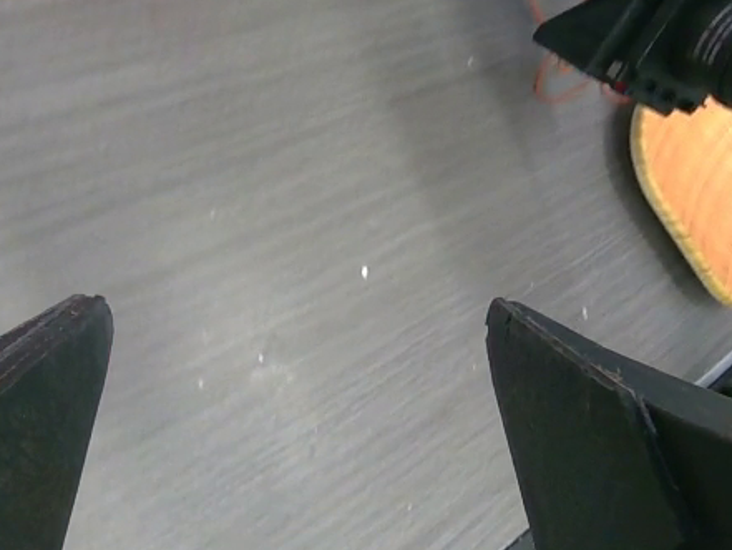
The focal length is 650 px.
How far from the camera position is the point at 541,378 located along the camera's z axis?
12.0cm

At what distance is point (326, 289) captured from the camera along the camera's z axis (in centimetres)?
36.3

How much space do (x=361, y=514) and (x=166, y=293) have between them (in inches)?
6.28

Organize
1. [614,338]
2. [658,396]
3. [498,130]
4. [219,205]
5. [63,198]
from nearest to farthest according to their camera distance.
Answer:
[658,396]
[63,198]
[219,205]
[498,130]
[614,338]

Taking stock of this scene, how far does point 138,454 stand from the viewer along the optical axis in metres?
0.300

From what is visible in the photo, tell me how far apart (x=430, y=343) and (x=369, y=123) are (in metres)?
0.137

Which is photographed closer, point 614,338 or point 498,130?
point 498,130

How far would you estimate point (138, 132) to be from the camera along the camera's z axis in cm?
31.3

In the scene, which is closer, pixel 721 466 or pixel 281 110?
pixel 721 466

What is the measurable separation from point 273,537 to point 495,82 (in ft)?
1.058

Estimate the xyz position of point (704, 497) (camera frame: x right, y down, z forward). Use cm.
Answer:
(3.6, 2.4, 7.4)

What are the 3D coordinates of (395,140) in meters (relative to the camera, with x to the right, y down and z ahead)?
(0.018, -0.083, 0.401)

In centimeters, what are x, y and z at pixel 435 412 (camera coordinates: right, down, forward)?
(4.0, 8.1, 39.6)

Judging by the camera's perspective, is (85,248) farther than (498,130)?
No

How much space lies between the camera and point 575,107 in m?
0.498

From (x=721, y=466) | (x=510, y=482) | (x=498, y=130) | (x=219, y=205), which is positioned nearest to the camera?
(x=721, y=466)

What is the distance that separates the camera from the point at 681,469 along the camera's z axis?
0.256 ft

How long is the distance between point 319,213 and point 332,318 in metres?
0.059

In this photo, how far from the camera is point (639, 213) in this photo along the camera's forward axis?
525mm

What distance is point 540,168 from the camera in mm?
468

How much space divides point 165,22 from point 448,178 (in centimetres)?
19.7

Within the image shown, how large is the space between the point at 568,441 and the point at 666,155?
488mm

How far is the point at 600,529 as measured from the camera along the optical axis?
0.099 m
